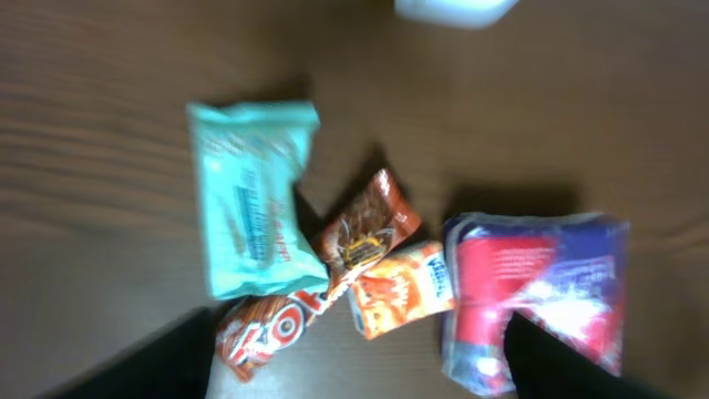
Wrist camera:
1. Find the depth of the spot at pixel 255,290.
9.5 inches.
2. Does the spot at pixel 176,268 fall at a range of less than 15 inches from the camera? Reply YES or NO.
YES.
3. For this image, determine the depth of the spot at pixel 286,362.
10.7 inches.
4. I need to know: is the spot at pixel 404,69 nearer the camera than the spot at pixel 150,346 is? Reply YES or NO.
NO.
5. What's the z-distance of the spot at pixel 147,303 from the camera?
9.6 inches.
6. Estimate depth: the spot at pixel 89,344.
9.4 inches.
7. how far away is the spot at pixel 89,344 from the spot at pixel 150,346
8.9 inches.
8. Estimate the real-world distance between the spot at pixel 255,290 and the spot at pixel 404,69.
7.7 inches.
